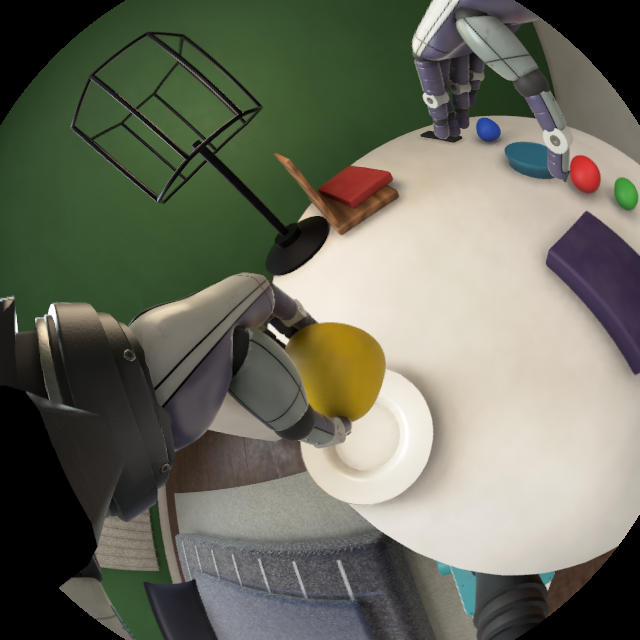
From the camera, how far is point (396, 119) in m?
0.772

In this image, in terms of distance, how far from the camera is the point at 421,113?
0.746m

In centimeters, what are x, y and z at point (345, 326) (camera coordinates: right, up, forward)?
(1.8, -0.5, 16.0)

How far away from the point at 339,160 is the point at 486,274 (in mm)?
965

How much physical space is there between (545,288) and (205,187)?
3.939 feet

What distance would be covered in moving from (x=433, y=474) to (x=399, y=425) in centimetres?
7.7

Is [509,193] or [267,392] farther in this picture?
[509,193]

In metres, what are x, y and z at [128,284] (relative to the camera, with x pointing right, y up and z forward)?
(-1.158, 0.215, 1.008)

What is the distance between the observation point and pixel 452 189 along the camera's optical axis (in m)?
0.380

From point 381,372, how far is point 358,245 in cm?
36.6

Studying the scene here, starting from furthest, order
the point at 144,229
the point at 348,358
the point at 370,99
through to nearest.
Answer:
the point at 144,229, the point at 370,99, the point at 348,358

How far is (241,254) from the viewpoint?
1.141m

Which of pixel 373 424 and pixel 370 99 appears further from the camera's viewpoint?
pixel 370 99

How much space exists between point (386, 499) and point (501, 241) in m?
0.404

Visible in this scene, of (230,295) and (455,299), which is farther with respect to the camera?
(455,299)

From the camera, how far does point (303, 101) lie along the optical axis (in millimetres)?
655

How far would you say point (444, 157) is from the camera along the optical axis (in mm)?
449

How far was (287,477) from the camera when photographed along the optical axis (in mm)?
997

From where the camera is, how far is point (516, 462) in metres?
0.143

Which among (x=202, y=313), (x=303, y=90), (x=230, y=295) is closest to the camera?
(x=202, y=313)

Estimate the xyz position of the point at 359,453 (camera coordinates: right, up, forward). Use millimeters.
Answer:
(51, -172, 252)

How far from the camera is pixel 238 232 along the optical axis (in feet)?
3.437

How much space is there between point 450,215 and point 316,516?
1.266 m
